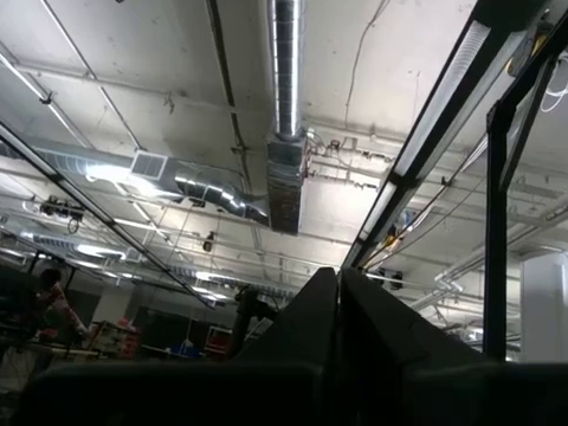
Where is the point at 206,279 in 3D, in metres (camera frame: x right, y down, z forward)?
(-1.085, 0.942, 5.450)

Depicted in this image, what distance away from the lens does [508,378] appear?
0.034m

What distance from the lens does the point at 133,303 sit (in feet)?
17.134

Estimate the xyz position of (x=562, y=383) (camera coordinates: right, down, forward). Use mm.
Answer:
(26, 16, 34)

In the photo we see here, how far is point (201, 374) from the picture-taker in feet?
0.118

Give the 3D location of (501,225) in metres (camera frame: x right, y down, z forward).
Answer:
(0.543, 0.031, 0.926)

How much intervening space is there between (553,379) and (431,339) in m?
0.032

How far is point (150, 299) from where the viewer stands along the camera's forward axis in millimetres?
5301

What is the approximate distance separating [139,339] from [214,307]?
3.370 ft

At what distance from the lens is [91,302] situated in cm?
508.7

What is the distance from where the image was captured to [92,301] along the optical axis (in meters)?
5.092

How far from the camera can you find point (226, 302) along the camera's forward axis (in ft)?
17.855

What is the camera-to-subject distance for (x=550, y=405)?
3.4 centimetres

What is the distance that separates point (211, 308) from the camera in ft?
17.623
